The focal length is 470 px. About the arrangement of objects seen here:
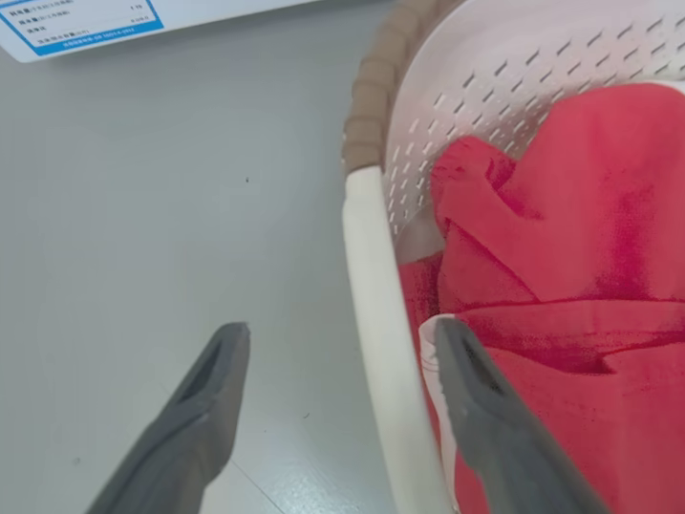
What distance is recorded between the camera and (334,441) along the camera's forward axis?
25.8cm

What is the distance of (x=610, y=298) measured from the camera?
0.572 ft

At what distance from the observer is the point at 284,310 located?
26.9 centimetres

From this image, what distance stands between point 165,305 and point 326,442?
0.403ft

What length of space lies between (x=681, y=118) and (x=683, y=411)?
0.114m

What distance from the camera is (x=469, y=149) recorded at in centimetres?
19.2

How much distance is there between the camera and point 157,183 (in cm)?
28.4

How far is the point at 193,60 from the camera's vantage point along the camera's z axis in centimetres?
28.9

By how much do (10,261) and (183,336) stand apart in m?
0.119

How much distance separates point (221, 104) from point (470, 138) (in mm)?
164

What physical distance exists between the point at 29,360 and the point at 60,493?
7.8 centimetres

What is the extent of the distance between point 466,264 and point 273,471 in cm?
16.2

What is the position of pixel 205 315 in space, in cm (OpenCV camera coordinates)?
(-8.0, 3.4, 27.3)

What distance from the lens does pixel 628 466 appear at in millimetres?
152

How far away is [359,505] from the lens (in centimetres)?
25.0

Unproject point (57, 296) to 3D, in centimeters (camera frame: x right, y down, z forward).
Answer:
(-17.1, 2.4, 27.8)

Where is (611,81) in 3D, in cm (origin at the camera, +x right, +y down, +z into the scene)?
(11.9, -7.8, 20.3)

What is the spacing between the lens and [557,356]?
0.546 ft

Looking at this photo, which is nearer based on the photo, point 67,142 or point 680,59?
point 680,59

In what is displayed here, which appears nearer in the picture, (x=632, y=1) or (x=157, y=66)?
(x=632, y=1)

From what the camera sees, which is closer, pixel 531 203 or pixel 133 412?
pixel 531 203
